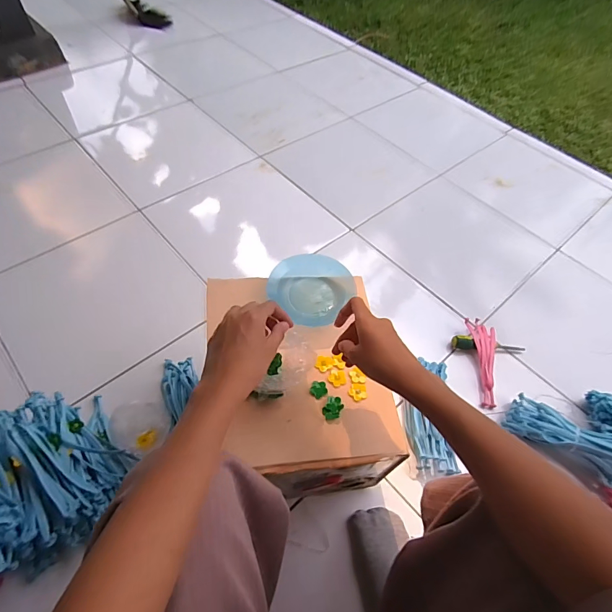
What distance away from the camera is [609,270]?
1162 mm

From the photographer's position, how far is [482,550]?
306 millimetres

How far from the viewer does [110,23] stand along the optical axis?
1.497 m

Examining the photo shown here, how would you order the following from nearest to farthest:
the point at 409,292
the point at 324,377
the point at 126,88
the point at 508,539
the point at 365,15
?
the point at 508,539
the point at 324,377
the point at 409,292
the point at 126,88
the point at 365,15

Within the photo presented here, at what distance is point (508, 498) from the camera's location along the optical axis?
28.2cm

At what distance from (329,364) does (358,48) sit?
5.142 ft

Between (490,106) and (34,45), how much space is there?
1.870 m

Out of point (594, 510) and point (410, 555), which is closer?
point (594, 510)

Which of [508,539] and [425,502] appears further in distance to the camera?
[425,502]

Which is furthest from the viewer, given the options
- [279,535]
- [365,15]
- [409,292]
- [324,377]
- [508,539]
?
[365,15]

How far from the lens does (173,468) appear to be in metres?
0.286

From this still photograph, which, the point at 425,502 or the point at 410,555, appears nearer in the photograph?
the point at 410,555

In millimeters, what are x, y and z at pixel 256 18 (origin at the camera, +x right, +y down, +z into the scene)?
(-207, -1209, 1610)

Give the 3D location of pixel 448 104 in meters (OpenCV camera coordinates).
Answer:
(0.510, -0.723, 1.374)

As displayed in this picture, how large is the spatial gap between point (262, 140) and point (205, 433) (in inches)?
42.25

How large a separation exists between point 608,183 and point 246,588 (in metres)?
1.400

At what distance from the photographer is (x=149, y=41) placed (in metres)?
1.587

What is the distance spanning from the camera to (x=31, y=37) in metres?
1.228

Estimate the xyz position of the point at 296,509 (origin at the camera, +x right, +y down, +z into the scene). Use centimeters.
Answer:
(-1.6, 33.7, 63.4)

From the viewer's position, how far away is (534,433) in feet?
2.220

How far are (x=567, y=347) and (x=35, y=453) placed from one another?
157.9 cm

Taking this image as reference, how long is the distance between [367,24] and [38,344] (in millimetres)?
2252

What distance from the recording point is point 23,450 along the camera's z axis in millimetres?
559
